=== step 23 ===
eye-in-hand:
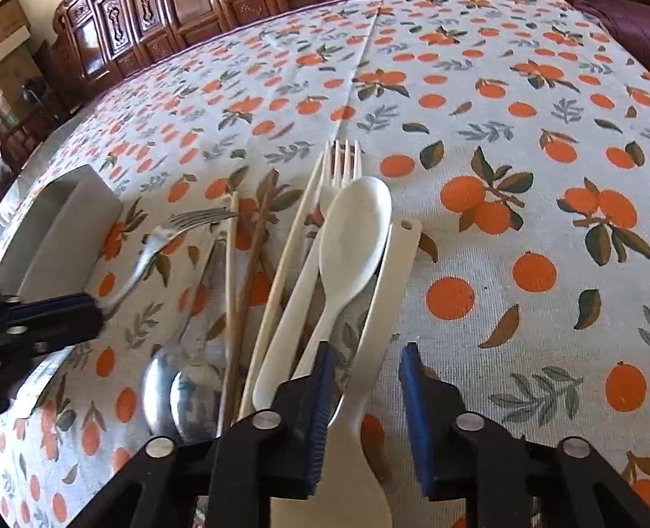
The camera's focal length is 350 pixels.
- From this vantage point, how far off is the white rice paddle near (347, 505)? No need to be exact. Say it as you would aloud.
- Ten centimetres
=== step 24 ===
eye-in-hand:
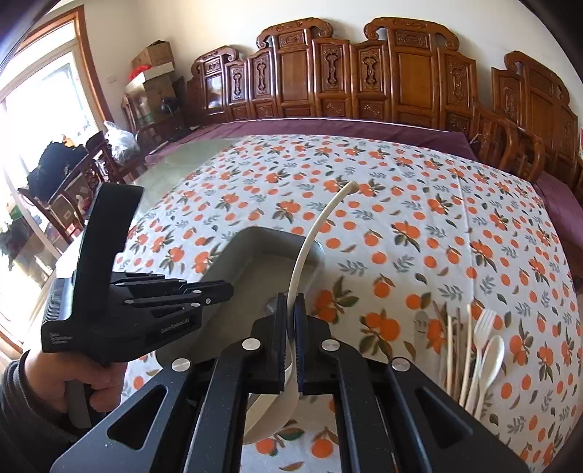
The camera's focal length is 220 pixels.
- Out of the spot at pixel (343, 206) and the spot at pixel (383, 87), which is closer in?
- The spot at pixel (343, 206)
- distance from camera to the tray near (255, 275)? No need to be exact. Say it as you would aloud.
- Thirty centimetres
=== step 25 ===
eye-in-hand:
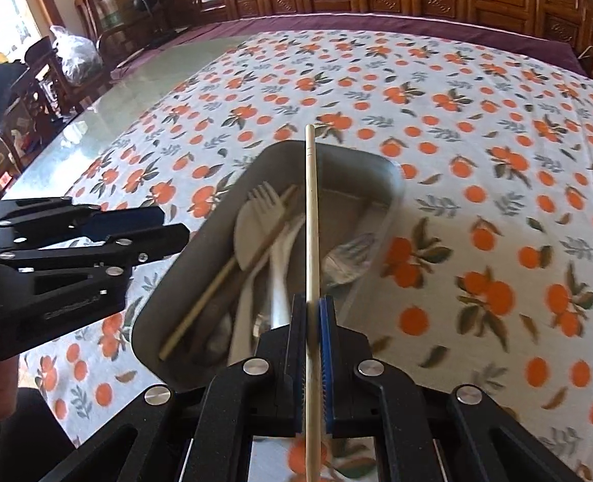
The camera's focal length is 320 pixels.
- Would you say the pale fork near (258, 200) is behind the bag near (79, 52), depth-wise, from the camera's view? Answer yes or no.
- No
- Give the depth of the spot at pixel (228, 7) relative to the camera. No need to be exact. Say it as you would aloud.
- One hundred thirty centimetres
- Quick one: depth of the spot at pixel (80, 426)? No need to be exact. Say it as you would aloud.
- Nineteen centimetres
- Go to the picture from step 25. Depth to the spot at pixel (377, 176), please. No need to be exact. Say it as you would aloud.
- Twenty-four centimetres
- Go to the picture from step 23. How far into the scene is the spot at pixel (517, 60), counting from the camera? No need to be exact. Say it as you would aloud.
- Twenty-four centimetres
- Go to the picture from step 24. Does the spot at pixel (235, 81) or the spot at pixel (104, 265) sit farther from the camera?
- The spot at pixel (235, 81)
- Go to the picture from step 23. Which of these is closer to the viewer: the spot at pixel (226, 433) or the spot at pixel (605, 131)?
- The spot at pixel (226, 433)
